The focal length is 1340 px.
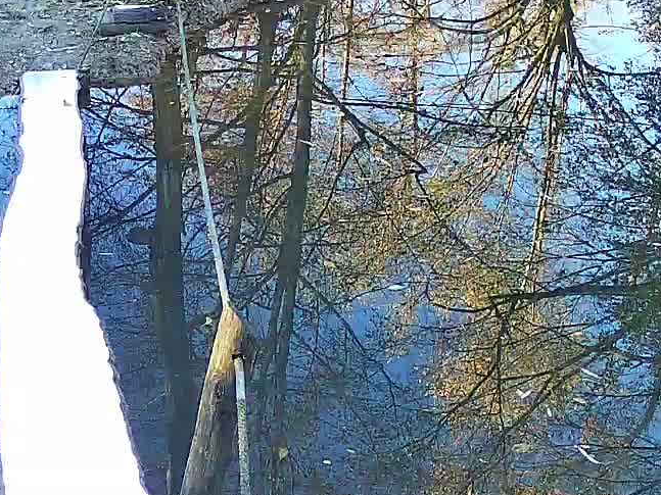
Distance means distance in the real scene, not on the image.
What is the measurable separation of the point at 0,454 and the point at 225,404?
3.44ft

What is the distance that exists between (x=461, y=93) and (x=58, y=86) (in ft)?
11.1

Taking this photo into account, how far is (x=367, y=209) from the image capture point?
840 cm

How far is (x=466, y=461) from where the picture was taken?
6.09 metres

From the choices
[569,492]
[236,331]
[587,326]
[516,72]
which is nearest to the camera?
[236,331]

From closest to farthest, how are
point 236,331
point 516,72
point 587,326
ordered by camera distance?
point 236,331 → point 587,326 → point 516,72

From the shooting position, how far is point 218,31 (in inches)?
446

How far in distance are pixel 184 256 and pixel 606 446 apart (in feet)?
8.65

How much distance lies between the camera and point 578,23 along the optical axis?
40.0 feet

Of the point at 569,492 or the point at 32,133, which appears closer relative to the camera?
the point at 569,492

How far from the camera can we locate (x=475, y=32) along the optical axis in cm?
1183

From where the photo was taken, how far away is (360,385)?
662cm

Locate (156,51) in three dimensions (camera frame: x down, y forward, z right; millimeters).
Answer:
(-1537, 10329, -1362)

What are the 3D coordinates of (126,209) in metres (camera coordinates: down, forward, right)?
(-0.23, 8.19, -1.27)

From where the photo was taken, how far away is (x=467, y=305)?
737 cm

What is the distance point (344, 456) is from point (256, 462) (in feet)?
1.31

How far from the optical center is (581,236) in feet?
27.0

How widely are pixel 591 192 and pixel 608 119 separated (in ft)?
4.60

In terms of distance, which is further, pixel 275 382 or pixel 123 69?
pixel 123 69

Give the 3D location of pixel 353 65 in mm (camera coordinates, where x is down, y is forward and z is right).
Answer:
(-1486, 10875, 187)

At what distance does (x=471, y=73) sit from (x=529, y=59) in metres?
0.64

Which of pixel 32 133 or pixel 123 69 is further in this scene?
pixel 123 69

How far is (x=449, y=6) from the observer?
491 inches
